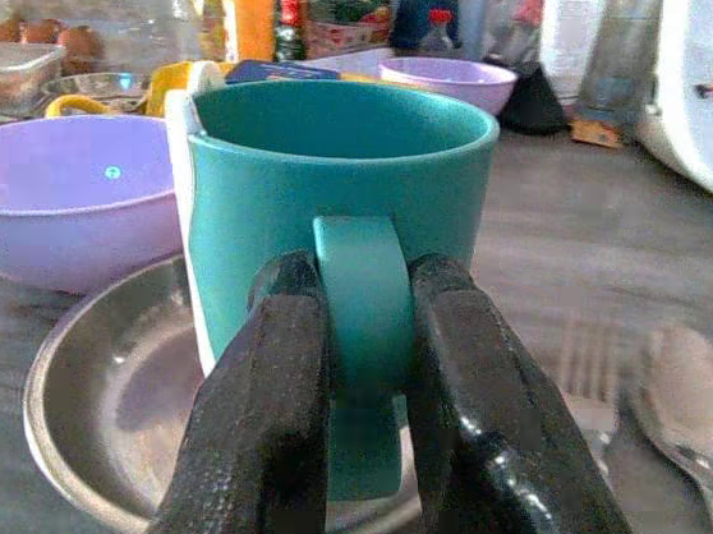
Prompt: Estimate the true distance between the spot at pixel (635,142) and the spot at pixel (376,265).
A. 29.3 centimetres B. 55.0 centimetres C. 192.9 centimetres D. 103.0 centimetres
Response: B.

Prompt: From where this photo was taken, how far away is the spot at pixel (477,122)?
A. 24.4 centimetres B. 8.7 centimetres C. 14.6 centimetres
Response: C.

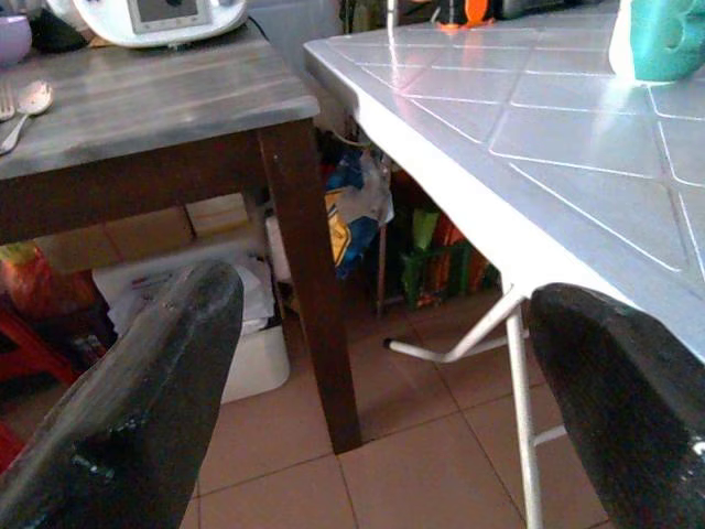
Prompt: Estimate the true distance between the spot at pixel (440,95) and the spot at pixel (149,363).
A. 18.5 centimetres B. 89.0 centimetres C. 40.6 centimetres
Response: C.

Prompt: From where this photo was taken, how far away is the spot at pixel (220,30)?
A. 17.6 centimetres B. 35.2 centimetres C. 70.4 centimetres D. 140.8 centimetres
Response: C.

